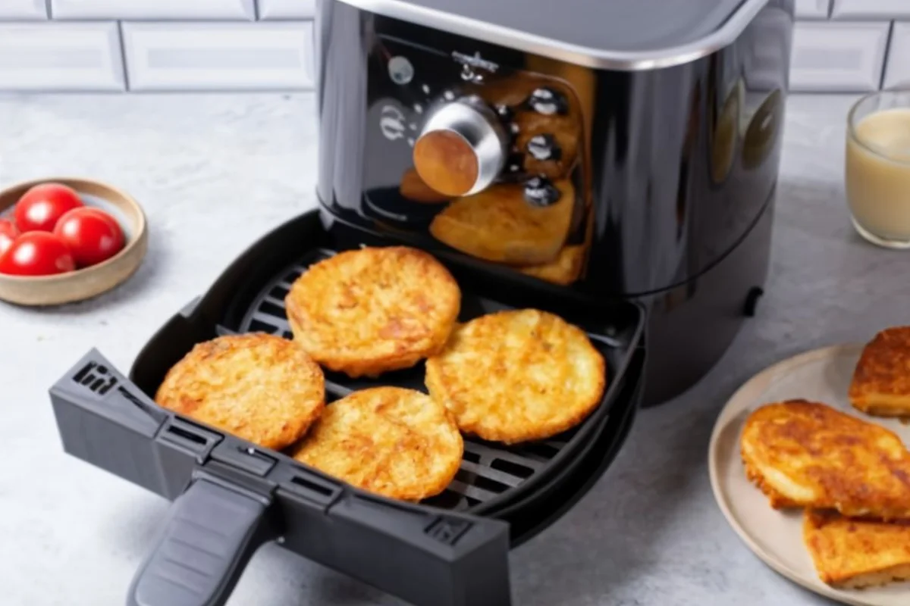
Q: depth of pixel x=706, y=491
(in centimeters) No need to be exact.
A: 97 centimeters
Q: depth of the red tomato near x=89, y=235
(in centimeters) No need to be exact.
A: 109 centimeters
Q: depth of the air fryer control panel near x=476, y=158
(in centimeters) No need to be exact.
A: 93 centimeters
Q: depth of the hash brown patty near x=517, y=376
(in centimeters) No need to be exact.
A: 96 centimeters
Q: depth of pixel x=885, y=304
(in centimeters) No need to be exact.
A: 109 centimeters
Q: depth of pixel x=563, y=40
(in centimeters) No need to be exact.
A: 90 centimeters
